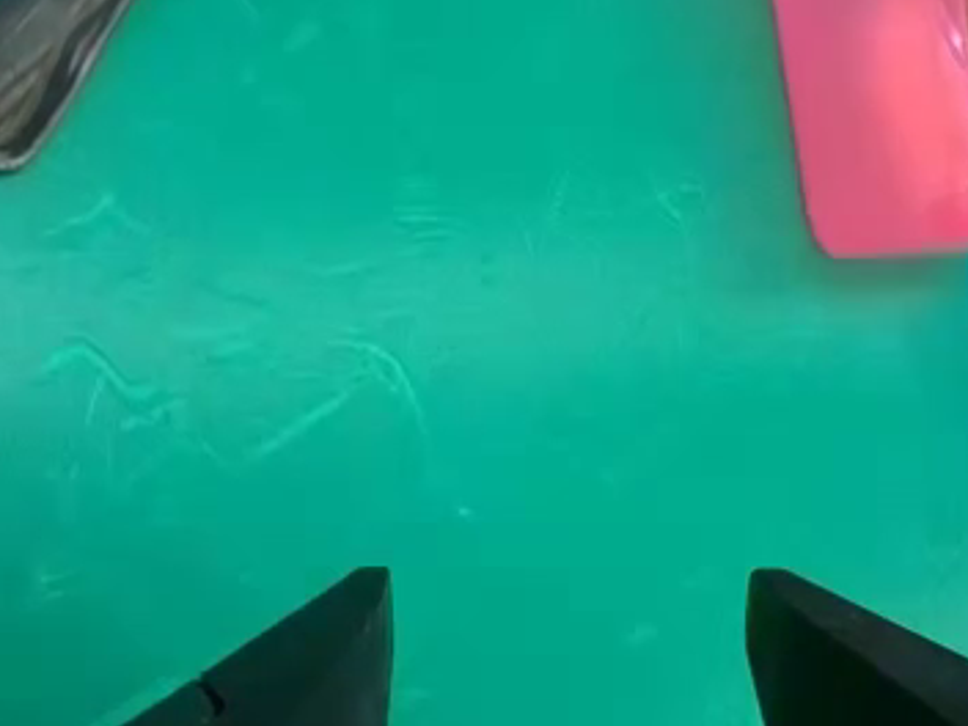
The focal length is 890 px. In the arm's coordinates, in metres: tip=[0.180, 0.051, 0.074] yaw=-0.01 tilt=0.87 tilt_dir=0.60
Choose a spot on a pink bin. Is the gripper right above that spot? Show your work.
Pink bin: at (895, 17)
Going straight down, the gripper lands at: (232, 586)
Gap right in the picture ≈ 0.219 m
Gap up in the picture ≈ 0.191 m
Picture right, in the arm's axes = (cos(yaw), sin(yaw)) = (cos(-0.01), sin(-0.01)) = (1.000, -0.010)
Picture up, in the arm's axes = (-sin(yaw), cos(yaw)) = (0.010, 1.000)
Move = gap right * picture right + gap up * picture up = 0.219 * (1.000, -0.010) + 0.191 * (0.010, 1.000) = (0.221, 0.189) m
New position = tip + move = (0.180, 0.051) + (0.221, 0.189) = (0.401, 0.240) m
Distance to move = sqrt(0.221^2 + 0.189^2) = 0.291 m
Lined up (within 0.02 m)? 0.291 >= 0.02, so no
